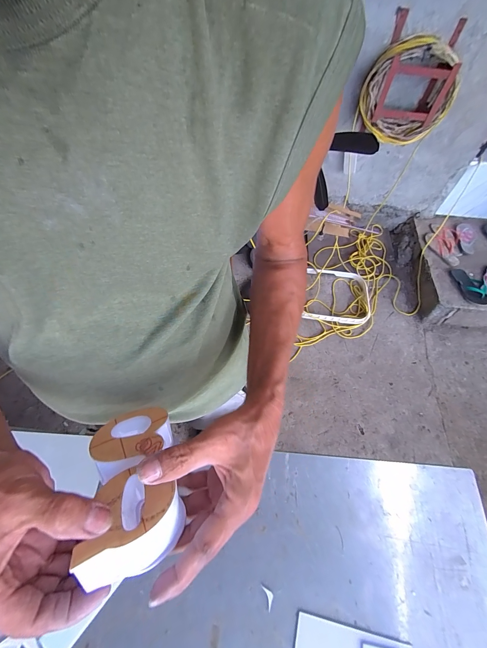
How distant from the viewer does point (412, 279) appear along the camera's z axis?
1.503 m

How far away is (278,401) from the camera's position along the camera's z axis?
0.875ft

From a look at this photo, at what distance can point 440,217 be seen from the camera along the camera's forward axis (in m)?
1.495

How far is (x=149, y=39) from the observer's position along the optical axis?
0.428 feet

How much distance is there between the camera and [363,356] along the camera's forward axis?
4.487ft

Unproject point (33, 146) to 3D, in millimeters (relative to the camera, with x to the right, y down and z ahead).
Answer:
(-106, -90, 141)

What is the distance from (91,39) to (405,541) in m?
0.616

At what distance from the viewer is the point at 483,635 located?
356 millimetres

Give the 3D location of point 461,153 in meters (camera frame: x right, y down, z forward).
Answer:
(1.019, -0.795, 1.258)

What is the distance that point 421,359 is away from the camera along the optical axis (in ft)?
4.500

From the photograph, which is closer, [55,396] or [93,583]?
[93,583]

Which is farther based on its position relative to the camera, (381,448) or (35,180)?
(381,448)

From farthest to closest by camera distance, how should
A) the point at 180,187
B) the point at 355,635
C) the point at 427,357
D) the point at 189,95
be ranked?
the point at 427,357 → the point at 355,635 → the point at 180,187 → the point at 189,95

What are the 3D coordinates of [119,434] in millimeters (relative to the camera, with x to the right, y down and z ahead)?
(-121, 108, 267)

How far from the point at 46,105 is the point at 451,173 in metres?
1.800

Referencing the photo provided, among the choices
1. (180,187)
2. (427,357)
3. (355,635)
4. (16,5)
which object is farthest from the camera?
(427,357)

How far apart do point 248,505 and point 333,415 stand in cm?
112.4

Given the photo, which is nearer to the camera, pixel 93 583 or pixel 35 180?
pixel 35 180

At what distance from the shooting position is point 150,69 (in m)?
0.138

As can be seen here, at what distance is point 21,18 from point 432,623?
2.212 ft

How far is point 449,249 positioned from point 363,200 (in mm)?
540

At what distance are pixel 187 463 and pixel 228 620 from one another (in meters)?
0.320

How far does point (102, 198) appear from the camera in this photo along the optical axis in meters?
0.172
